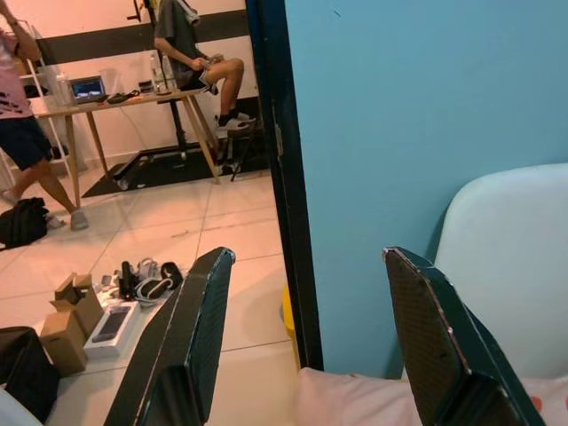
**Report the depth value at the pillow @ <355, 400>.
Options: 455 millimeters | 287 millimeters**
455 millimeters

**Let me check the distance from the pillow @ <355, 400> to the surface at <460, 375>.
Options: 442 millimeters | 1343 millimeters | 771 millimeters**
442 millimeters

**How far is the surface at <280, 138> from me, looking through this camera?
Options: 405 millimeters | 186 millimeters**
405 millimeters

